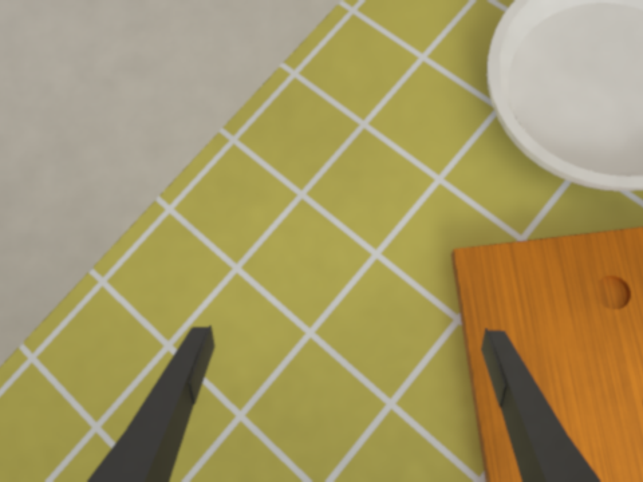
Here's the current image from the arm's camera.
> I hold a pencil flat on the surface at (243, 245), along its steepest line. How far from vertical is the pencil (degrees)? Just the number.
90
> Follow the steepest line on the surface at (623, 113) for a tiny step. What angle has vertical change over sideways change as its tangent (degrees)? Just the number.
0
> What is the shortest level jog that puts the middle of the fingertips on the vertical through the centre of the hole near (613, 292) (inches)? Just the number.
4.0
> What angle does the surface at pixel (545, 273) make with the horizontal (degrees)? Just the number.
0
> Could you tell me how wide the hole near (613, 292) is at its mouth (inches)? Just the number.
0.5
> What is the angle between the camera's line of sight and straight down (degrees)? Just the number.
16
